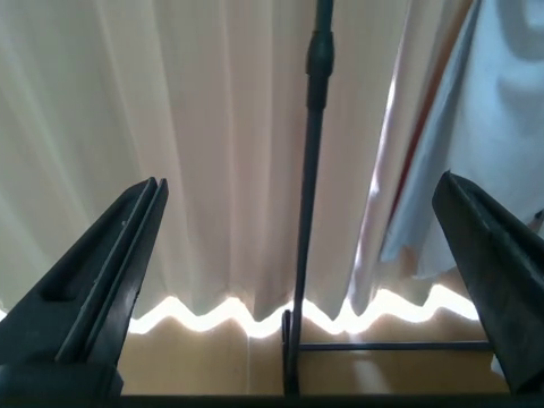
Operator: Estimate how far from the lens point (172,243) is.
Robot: 0.86 m
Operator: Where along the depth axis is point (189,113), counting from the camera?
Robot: 0.64 m
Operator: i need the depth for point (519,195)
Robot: 0.70 m
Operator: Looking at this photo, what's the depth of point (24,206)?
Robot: 0.74 m
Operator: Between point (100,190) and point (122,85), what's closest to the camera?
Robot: point (122,85)
